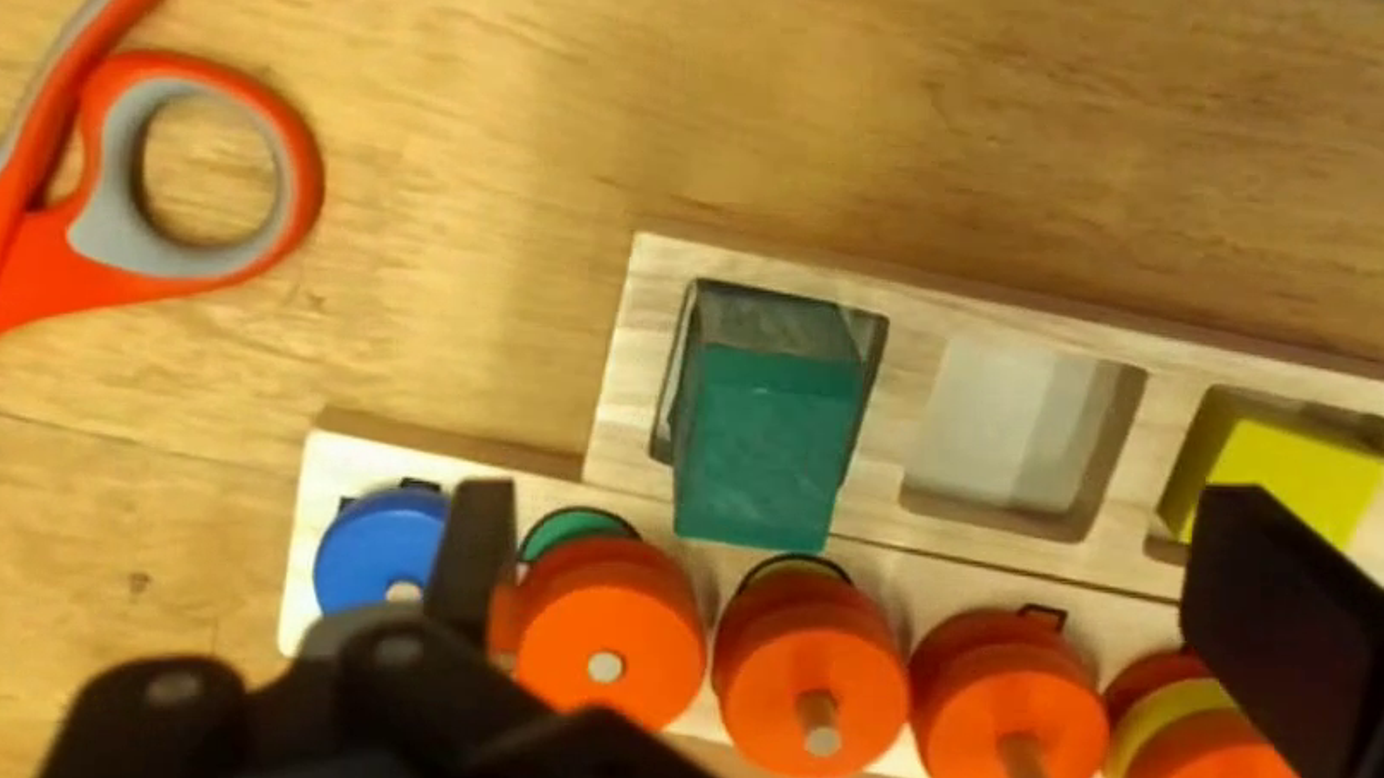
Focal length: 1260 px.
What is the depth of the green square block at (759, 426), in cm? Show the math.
Actual size ≈ 4.5 cm
Opposite edges: (731, 543), (791, 295)
Size in the image = √((791 - 731)² + (543 - 295)²) = 255 px
Distance = focal length · actual size / size in the image = 1260 · 4.5 / 255 = 22.2 cm
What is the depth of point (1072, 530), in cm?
24.9
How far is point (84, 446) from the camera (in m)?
0.258
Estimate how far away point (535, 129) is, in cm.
23.1
